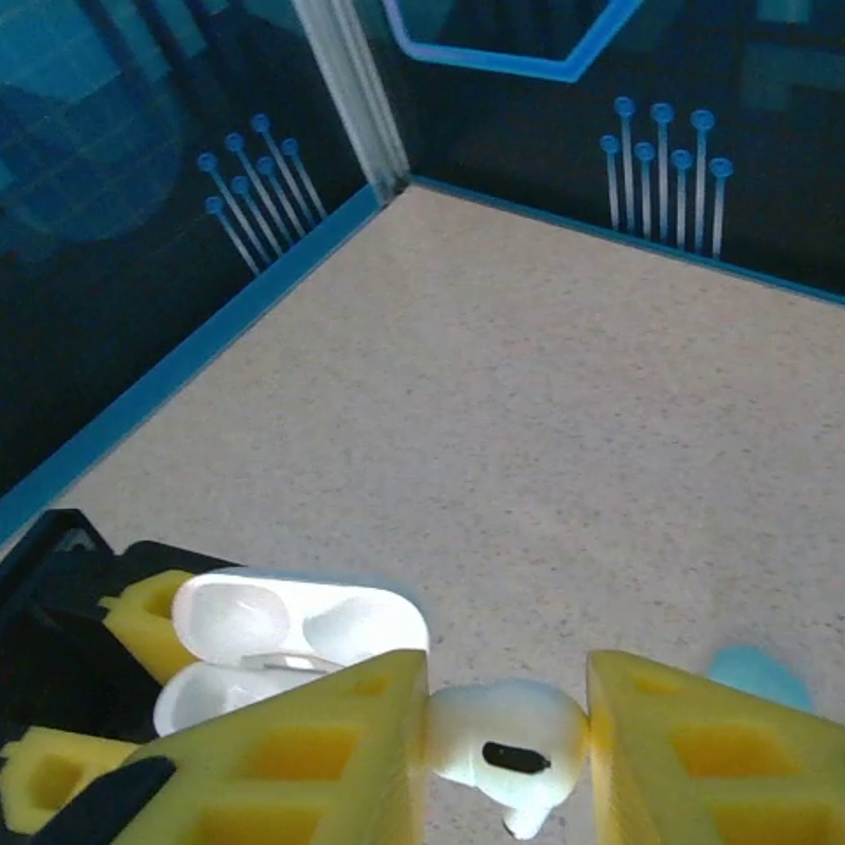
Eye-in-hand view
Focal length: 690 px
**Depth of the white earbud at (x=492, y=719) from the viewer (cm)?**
8.6cm

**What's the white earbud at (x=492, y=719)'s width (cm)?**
2.0cm

